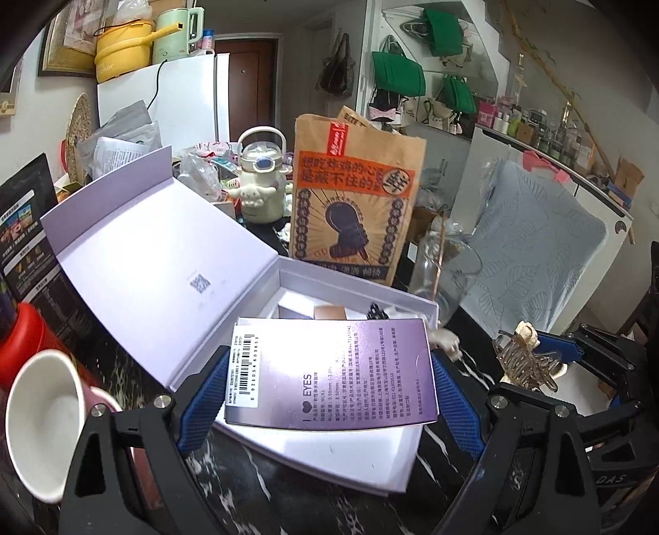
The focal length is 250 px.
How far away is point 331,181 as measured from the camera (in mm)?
275

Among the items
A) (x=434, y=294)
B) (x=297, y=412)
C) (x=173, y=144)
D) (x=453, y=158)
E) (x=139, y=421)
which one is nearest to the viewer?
(x=139, y=421)

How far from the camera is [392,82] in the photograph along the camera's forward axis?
51.33 inches

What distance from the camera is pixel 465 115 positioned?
1.85 m

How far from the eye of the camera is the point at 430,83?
1.63 meters

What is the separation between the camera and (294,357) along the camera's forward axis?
10.2 cm

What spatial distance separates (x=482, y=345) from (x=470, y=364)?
1.79 inches

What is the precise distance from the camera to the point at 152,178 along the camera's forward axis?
279 mm

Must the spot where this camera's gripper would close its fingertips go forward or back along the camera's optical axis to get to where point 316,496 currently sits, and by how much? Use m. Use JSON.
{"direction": "forward", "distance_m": 0.038}

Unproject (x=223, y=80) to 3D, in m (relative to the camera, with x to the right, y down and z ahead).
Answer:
(-0.377, -0.711, 0.643)

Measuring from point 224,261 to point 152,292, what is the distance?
0.320 ft

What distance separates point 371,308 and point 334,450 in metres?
0.17

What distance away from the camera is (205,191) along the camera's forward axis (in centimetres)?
39.4

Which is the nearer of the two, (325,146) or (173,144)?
(325,146)

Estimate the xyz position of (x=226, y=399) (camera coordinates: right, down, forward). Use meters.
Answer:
(-0.042, 0.050, 0.090)

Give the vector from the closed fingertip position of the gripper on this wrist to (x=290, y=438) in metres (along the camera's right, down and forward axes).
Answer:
(-0.037, 0.123, 0.080)

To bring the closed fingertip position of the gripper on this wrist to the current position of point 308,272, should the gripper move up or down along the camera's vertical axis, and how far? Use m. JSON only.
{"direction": "up", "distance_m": 0.042}

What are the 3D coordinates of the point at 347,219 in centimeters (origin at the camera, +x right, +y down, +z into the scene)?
(2.3, -7.2, 30.7)

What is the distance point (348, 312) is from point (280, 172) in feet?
0.96

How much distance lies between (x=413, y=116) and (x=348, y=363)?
229.8 centimetres

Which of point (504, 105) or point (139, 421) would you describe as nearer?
point (139, 421)

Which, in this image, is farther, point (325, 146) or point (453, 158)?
point (453, 158)

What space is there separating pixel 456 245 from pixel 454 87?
7.320ft

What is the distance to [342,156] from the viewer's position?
256 millimetres

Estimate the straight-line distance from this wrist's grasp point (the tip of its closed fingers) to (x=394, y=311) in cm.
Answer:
20.6

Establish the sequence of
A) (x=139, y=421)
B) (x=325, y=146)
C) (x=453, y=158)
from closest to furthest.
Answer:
(x=139, y=421) → (x=325, y=146) → (x=453, y=158)

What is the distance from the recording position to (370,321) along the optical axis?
11.2 centimetres
